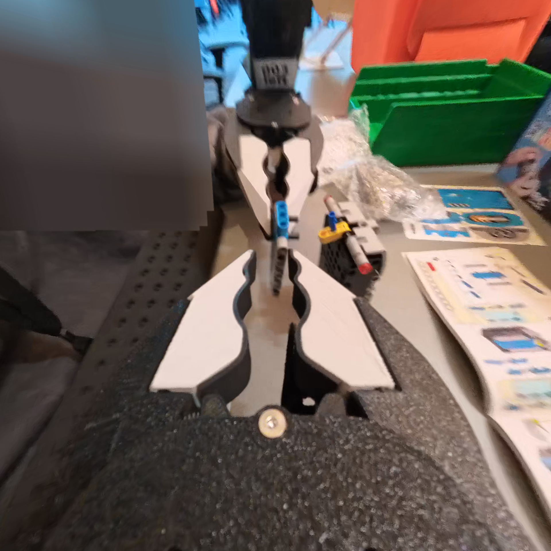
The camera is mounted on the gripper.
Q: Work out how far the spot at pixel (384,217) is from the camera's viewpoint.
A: approximately 312 millimeters
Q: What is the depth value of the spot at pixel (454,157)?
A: approximately 409 millimeters
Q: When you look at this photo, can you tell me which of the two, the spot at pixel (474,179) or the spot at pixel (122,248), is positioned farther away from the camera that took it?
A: the spot at pixel (474,179)
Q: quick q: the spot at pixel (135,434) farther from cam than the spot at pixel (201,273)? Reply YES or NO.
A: NO
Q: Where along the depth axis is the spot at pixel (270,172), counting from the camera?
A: approximately 253 millimeters
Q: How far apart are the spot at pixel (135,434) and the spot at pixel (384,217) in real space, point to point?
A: approximately 334 millimeters
